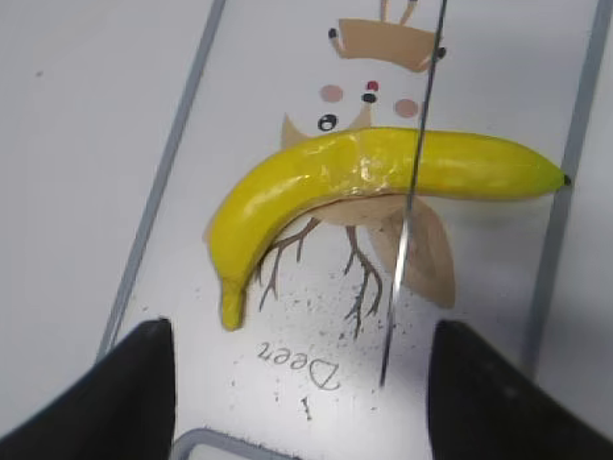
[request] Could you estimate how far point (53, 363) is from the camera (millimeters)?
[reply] 357 mm or so.
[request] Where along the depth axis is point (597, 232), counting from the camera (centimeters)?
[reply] 32.5 cm.
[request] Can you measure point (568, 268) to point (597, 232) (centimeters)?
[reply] Around 2.3 cm, point to point.
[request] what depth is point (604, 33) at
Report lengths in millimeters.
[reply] The camera is 338 mm from point (604, 33).
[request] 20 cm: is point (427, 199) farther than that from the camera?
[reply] yes
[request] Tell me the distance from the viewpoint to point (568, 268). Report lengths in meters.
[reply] Roughly 0.325 m from the viewpoint.
